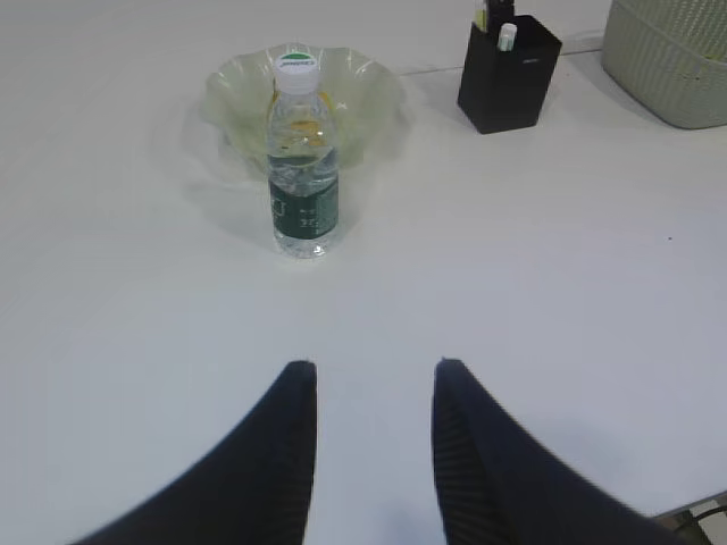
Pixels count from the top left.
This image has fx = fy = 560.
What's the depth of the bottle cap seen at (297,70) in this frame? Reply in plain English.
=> The camera is separated from the bottle cap seen at (297,70) by 0.388 m.
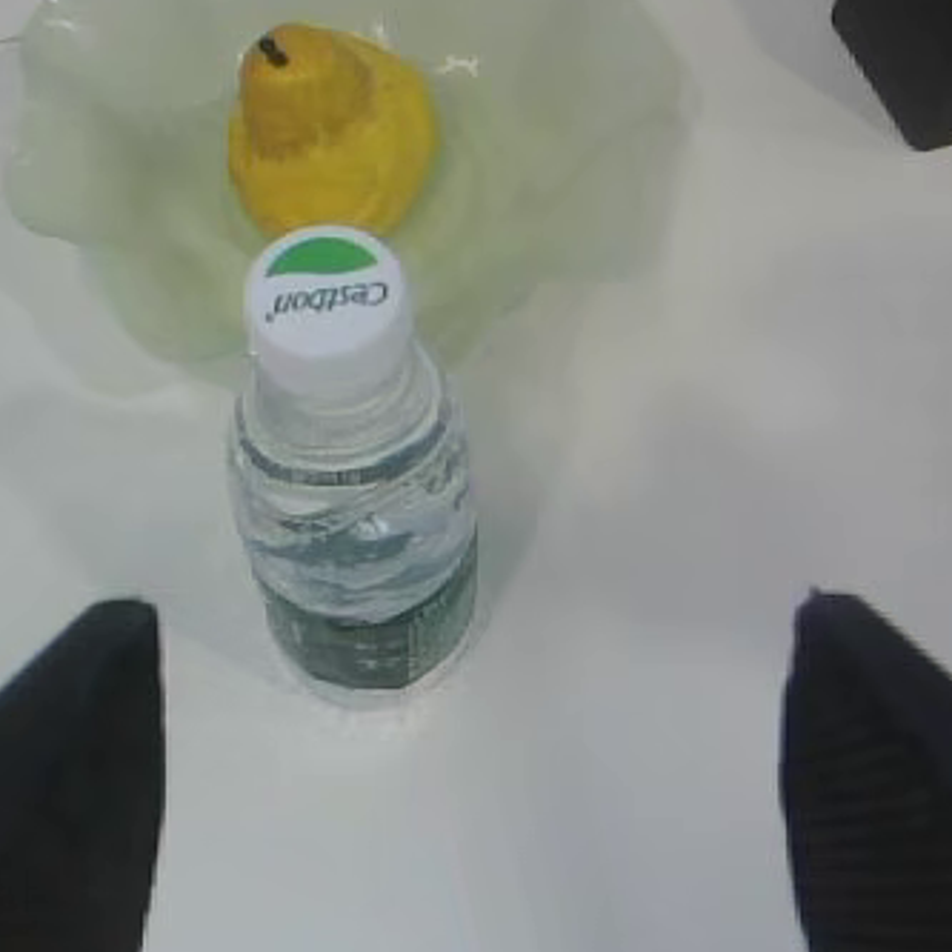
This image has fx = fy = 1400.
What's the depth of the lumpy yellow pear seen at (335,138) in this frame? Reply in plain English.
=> The camera is separated from the lumpy yellow pear seen at (335,138) by 0.436 m.
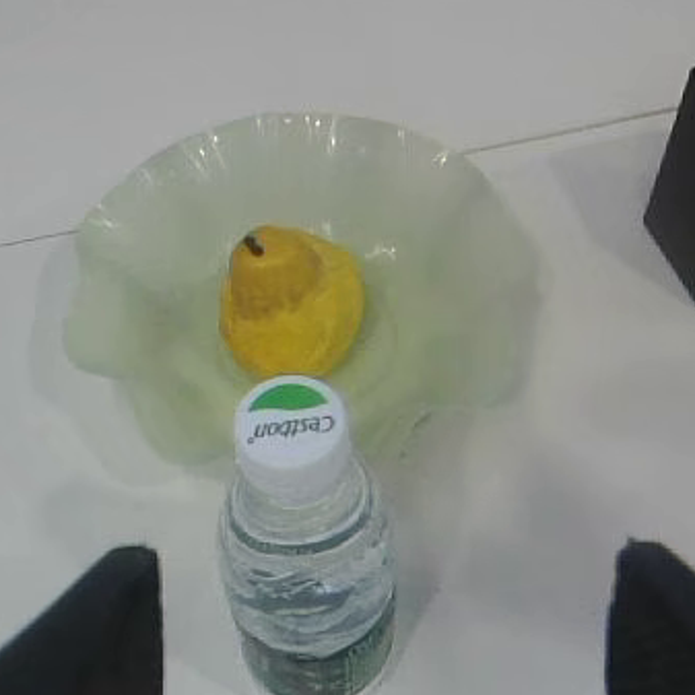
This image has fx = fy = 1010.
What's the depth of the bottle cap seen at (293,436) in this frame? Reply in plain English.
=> The camera is separated from the bottle cap seen at (293,436) by 0.271 m.
